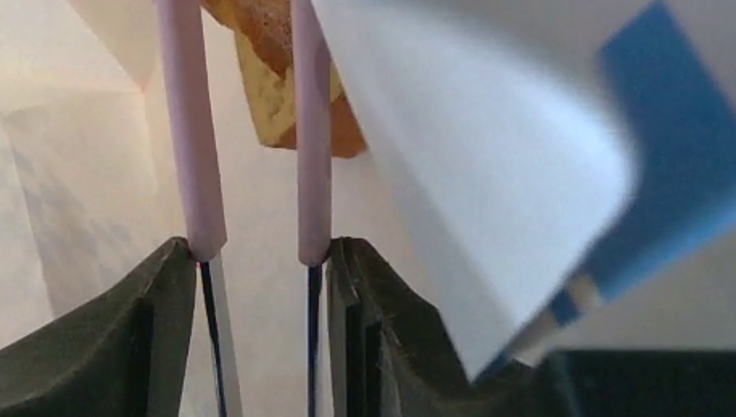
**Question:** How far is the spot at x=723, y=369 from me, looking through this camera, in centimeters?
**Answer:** Approx. 4 cm

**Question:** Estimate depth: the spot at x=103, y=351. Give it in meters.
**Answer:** Approx. 0.08 m

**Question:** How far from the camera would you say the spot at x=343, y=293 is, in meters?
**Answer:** Approx. 0.11 m

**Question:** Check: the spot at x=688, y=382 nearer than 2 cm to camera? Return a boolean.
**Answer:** False

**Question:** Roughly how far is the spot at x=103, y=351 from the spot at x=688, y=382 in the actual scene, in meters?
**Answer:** Approx. 0.07 m

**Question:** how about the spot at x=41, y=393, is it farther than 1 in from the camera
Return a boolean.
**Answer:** True

